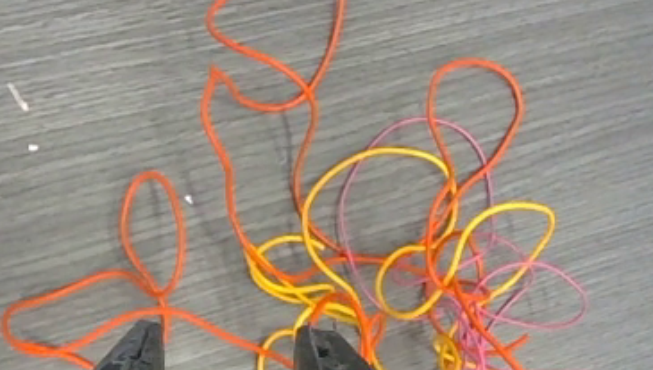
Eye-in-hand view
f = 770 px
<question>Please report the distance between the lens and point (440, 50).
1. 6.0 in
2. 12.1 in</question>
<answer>2. 12.1 in</answer>
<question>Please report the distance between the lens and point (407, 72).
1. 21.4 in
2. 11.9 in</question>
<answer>2. 11.9 in</answer>
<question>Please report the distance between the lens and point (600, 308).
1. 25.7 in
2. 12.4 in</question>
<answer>2. 12.4 in</answer>
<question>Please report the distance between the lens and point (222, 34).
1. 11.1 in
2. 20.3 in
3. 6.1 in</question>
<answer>1. 11.1 in</answer>
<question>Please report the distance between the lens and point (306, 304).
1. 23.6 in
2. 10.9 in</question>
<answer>2. 10.9 in</answer>
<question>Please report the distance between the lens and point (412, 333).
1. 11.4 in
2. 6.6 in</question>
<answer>1. 11.4 in</answer>
